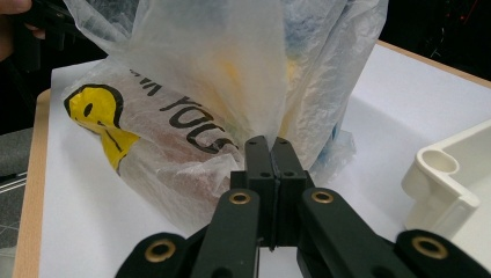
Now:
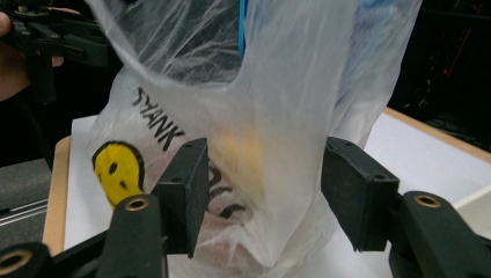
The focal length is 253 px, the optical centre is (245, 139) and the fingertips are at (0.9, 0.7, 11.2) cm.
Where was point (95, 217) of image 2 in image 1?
[77, 163]
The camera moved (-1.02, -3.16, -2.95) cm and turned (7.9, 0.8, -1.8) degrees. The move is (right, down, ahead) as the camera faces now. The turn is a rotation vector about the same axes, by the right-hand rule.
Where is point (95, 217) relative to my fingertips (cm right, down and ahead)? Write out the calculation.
Match in image 1: (77, 163)
Lens distortion: small
Without the rotation = (77, 163) rotated by (-7.9, -0.8, 1.8) degrees = (67, 194)
Disparity in x = 67 - 95 = -28 px
Pixels from centre = 67 - 245 = -178 px
Depth = (focal length * move right - pixels from centre * move ahead) / disparity = (253 * (-1.02) - (-178) * (-2.95)) / (-28) = (-258.06 - 525.1) / (-28) = -783.16 / (-28) = 28.0 cm
Right of the camera = (x - centre x) * depth / focal length = (95 - 245) * 28.0 / 253 = -16.6 cm
Down from the camera = (y - centre y) * depth / focal length = (217 - 139) * 28.0 / 253 = 8.6 cm
Offset = (right, down, depth) - fingertips = (-16.6, 8.6, 28.0) - (0.9, 0.7, 11.2) = (-17.5, 7.9, 16.8) cm
If I closed now, would that point be between the fingertips? no
